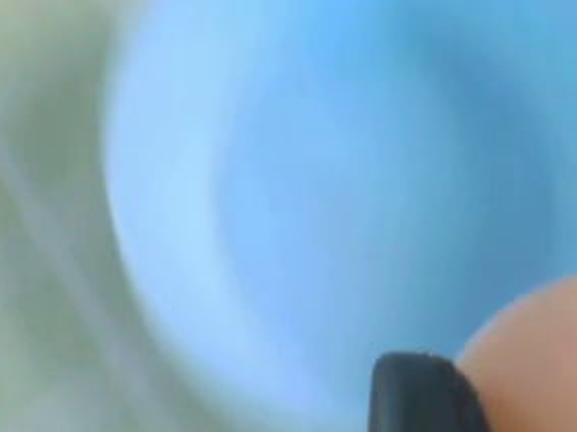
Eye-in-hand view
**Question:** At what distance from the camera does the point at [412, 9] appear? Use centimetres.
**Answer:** ~32.6 centimetres

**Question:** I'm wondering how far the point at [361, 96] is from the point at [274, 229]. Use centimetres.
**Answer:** ~4.4 centimetres

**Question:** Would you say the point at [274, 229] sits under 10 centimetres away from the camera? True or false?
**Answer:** false

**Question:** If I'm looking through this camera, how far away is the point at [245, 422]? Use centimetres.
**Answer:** ~31.9 centimetres

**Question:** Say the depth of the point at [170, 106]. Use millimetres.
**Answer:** ~305 millimetres

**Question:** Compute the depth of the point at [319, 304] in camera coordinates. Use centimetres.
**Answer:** ~31.7 centimetres

